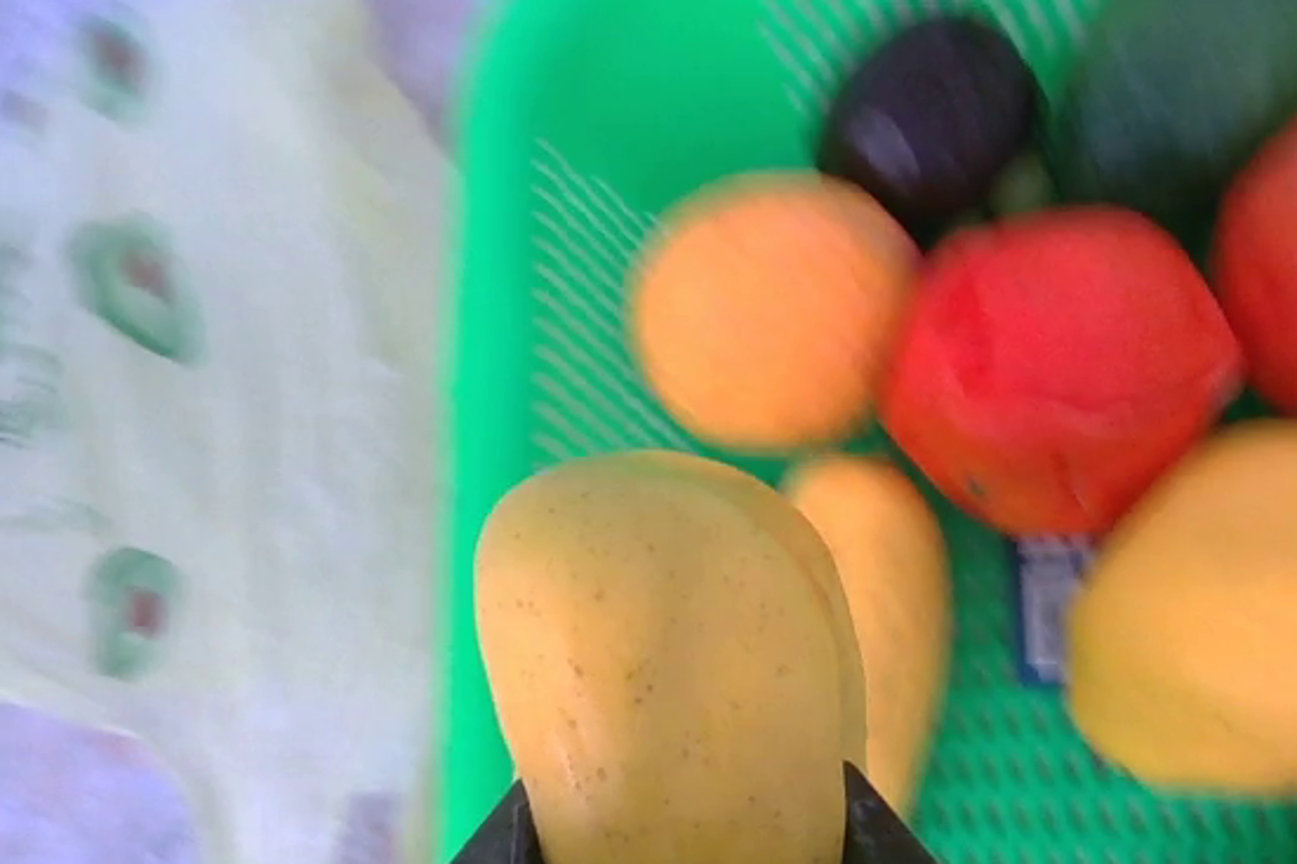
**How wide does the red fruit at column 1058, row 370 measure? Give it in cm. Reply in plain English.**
The breadth of the red fruit at column 1058, row 370 is about 7 cm.

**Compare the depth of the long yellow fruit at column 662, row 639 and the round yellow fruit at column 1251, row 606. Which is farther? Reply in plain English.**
Comparing the long yellow fruit at column 662, row 639 with the round yellow fruit at column 1251, row 606, the object at greater depth is the round yellow fruit.

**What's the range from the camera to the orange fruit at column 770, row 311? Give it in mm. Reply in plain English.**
The depth of the orange fruit at column 770, row 311 is 217 mm.

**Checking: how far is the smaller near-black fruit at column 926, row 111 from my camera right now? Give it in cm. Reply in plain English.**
In camera coordinates, the smaller near-black fruit at column 926, row 111 has a depth of 23 cm.

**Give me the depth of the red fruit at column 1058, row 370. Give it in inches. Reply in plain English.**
Measured from the camera, the red fruit at column 1058, row 370 is 7 in away.

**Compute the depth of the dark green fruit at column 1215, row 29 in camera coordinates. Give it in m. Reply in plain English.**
The camera sees the dark green fruit at column 1215, row 29 at a depth of 0.20 m.

